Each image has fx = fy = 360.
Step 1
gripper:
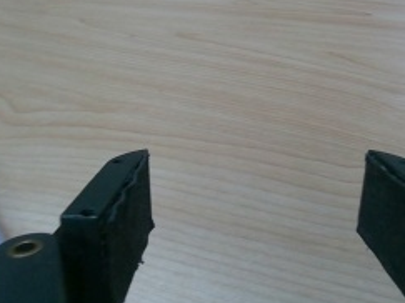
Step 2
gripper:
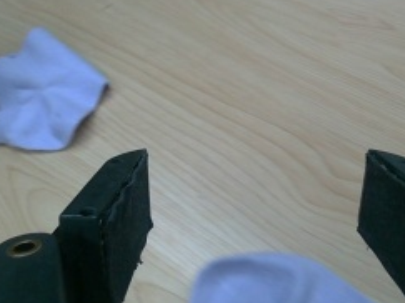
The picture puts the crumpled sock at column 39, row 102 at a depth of 27.3 centimetres.
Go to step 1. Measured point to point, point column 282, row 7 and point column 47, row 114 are 19.7 centimetres apart.
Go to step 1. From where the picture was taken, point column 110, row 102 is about 23.9 centimetres away.
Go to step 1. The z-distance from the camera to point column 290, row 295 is 14.8 centimetres.
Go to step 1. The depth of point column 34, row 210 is 19.1 centimetres.
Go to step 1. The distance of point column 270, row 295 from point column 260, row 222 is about 3.4 centimetres.
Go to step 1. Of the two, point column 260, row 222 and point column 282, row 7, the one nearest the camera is point column 260, row 222.
